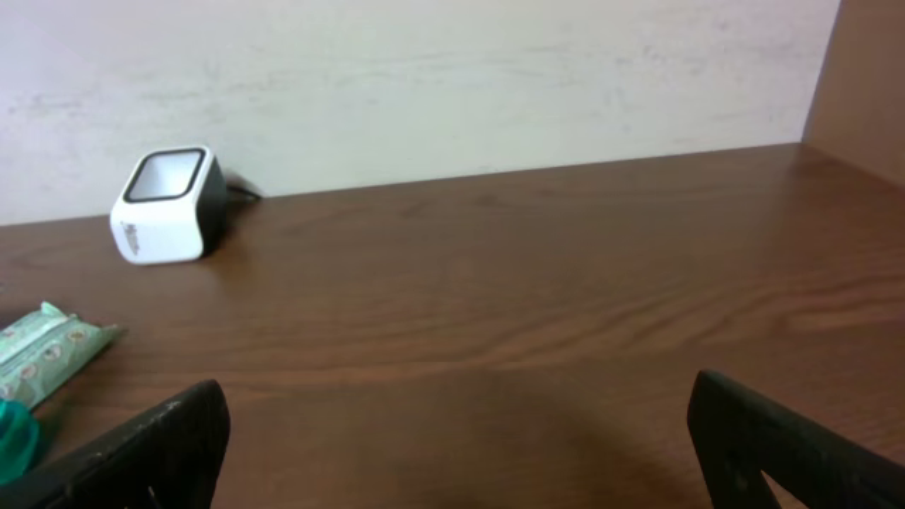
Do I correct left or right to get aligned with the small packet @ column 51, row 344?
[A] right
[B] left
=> [B]
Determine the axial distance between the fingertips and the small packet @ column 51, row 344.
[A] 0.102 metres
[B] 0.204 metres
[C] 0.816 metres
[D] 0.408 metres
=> [B]
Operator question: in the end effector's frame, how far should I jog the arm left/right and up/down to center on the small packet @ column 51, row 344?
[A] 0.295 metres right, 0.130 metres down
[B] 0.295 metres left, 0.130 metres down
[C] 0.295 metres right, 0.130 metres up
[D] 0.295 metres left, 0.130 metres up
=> [B]
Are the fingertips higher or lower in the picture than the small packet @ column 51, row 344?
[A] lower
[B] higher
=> [A]
